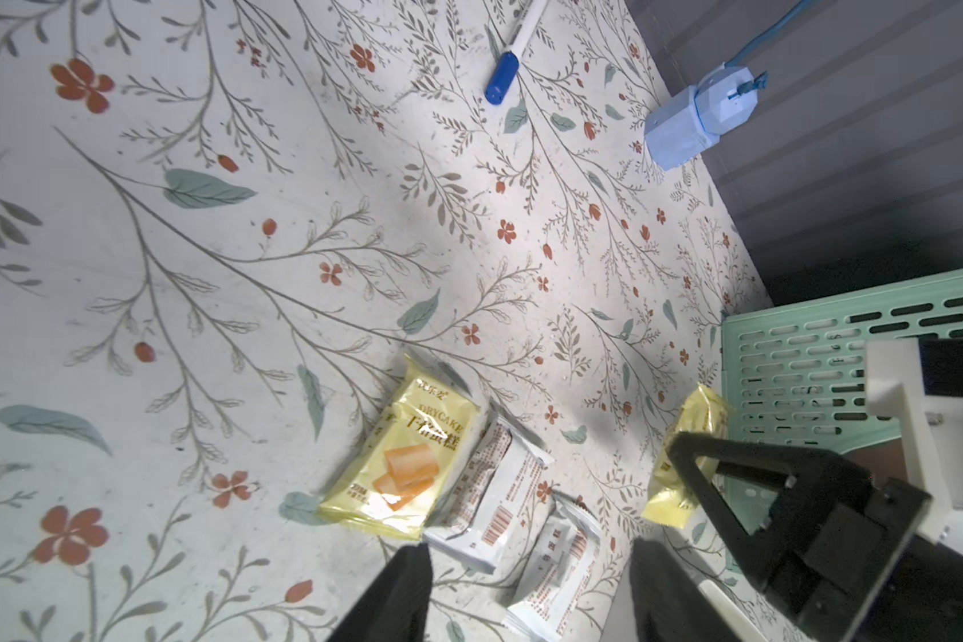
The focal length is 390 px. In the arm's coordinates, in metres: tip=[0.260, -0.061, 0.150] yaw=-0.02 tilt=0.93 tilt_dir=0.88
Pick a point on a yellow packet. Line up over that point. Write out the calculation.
Yellow packet: pixel (383, 495)
Where the gripper would land: (368, 499)
Offset right in the picture ≈ 0.007 m
Offset up in the picture ≈ 0.001 m
Picture right, in the arm's axes = (cos(yaw), sin(yaw)) = (cos(-0.02), sin(-0.02)) = (1.000, -0.020)
Picture up, in the arm's axes = (-sin(yaw), cos(yaw)) = (0.020, 1.000)
Move = offset right · picture right + offset up · picture up = 0.007 · (1.000, -0.020) + 0.001 · (0.020, 1.000) = (0.007, 0.001) m
Goal = tip + move = (0.260, -0.061) + (0.007, 0.001) = (0.267, -0.060) m
Length of the move = √(0.007² + 0.001²) = 0.007 m
Lined up before the move (within 0.02 m)? 0.007 < 0.02, so yes
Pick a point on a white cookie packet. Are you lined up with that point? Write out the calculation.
White cookie packet: pixel (566, 548)
Where the gripper would land: (368, 499)
Offset right in the picture ≈ 0.129 m
Offset up in the picture ≈ -0.040 m
Picture right, in the arm's axes = (cos(yaw), sin(yaw)) = (cos(-0.02), sin(-0.02)) = (1.000, -0.020)
Picture up, in the arm's axes = (-sin(yaw), cos(yaw)) = (0.020, 1.000)
Move = offset right · picture right + offset up · picture up = 0.129 · (1.000, -0.020) + (-0.040) · (0.020, 1.000) = (0.128, -0.043) m
Goal = tip + move = (0.260, -0.061) + (0.128, -0.043) = (0.388, -0.104) m
Length of the move = √(0.128² + (-0.043)²) = 0.135 m
Lined up (within 0.02 m)? 0.135 ≥ 0.02, so no
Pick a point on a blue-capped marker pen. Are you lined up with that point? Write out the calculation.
Blue-capped marker pen: pixel (501, 79)
Where the gripper would land: (368, 499)
Offset right in the picture ≈ 0.073 m
Offset up in the picture ≈ 0.265 m
Picture right, in the arm's axes = (cos(yaw), sin(yaw)) = (cos(-0.02), sin(-0.02)) = (1.000, -0.020)
Picture up, in the arm's axes = (-sin(yaw), cos(yaw)) = (0.020, 1.000)
Move = offset right · picture right + offset up · picture up = 0.073 · (1.000, -0.020) + 0.265 · (0.020, 1.000) = (0.078, 0.264) m
Goal = tip + move = (0.260, -0.061) + (0.078, 0.264) = (0.338, 0.203) m
Length of the move = √(0.078² + 0.264²) = 0.275 m
Lined up (within 0.02 m)? 0.275 ≥ 0.02, so no
